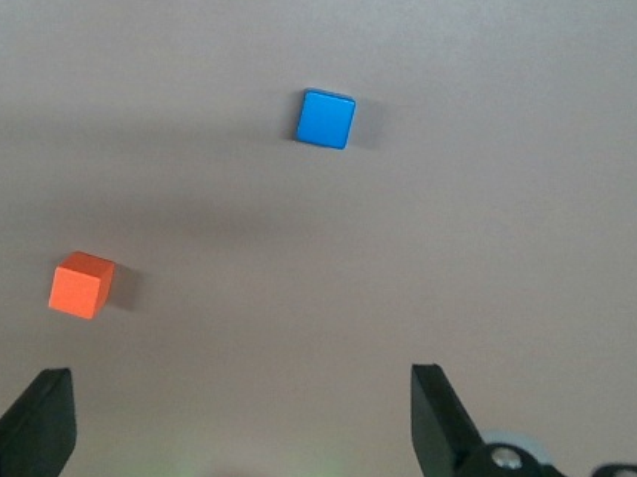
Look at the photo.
- Need the left-right offset of the blue block wrt the fingertips. (in metres)
- 0.06 m right or so.
- What distance along the pointing axis separates the jaws from the blue block (metres)?
- Close to 0.40 m.
